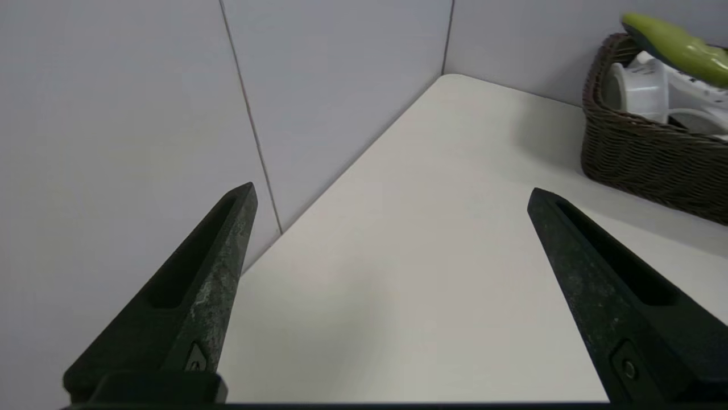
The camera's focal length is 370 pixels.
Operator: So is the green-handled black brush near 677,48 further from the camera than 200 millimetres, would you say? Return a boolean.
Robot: true
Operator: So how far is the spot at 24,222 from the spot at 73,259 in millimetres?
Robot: Roughly 33 millimetres.
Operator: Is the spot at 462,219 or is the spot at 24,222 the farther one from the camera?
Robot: Probably the spot at 462,219.
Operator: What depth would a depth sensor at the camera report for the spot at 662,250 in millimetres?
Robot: Looks like 349 millimetres.
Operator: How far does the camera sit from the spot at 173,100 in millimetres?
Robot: 210 millimetres or so.
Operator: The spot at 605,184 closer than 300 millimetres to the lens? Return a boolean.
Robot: false
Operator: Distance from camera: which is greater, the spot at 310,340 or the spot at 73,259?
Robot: Probably the spot at 310,340.
